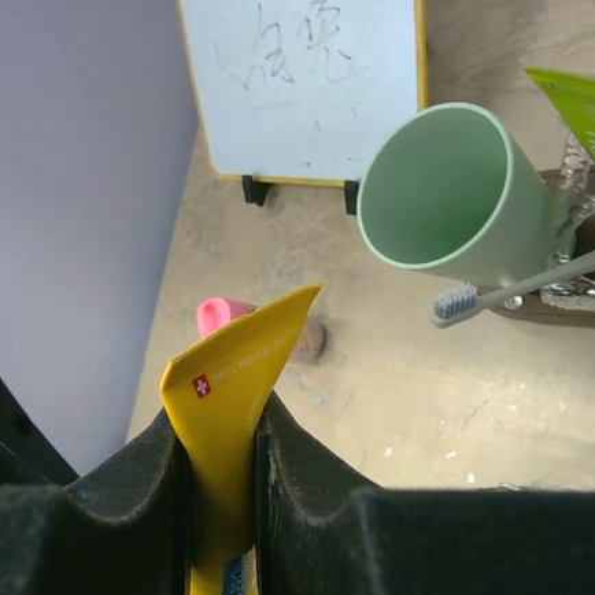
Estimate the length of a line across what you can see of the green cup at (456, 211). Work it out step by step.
True size: about 8.3 cm
Edge pixels: (443, 276), (479, 107)
Size in pixels = sqrt((479 - 443)^2 + (276 - 107)^2) = 173 px
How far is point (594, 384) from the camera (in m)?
0.340
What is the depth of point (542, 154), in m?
0.384
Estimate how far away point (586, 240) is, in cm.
32.7
